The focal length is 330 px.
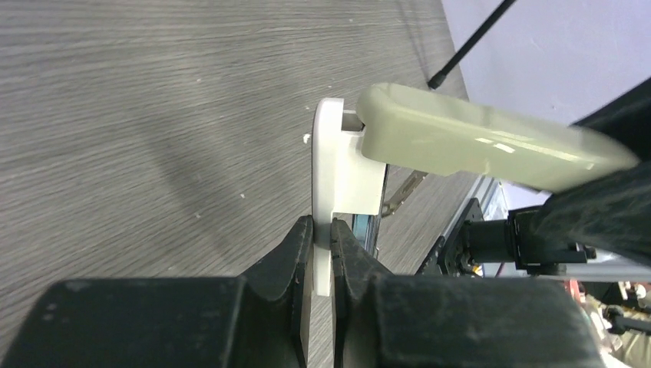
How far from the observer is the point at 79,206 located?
15.1 cm

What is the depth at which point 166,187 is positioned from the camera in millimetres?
183

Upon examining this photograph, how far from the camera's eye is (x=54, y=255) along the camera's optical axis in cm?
14.1

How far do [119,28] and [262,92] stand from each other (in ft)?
0.317

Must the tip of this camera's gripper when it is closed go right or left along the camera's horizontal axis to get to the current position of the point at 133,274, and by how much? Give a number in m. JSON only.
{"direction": "left", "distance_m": 0.092}

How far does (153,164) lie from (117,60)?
5.7cm

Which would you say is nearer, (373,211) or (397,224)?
(373,211)

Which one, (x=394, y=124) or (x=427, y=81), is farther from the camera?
(x=427, y=81)

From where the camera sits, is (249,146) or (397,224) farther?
(397,224)

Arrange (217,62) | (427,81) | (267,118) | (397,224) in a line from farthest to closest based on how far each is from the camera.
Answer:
1. (427,81)
2. (397,224)
3. (267,118)
4. (217,62)

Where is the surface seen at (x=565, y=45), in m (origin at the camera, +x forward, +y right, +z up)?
(0.593, 0.434, 0.252)

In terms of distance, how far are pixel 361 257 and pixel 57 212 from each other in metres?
0.137

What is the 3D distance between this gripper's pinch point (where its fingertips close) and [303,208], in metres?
0.113

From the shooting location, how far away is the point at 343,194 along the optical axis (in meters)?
0.134

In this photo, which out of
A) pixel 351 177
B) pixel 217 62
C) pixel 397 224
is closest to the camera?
pixel 351 177

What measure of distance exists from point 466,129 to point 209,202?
152 mm

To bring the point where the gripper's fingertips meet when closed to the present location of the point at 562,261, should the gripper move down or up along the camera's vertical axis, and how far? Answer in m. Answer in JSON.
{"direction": "down", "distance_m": 0.075}

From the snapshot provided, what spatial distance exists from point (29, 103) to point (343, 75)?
0.835 feet

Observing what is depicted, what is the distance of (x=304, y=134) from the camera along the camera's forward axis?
27.6 cm

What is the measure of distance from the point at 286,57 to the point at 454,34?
525 mm

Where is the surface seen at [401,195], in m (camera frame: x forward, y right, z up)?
(0.333, 0.076, -0.011)

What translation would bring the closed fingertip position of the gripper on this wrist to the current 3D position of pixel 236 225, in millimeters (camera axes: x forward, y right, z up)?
(63, -54, -8)

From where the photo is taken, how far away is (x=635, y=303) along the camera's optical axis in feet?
3.842

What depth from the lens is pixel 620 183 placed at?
0.355 feet

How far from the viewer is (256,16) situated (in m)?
0.258

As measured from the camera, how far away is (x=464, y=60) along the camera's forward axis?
68.2 cm

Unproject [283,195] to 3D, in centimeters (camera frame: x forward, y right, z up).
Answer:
(24.8, -3.1, -0.8)
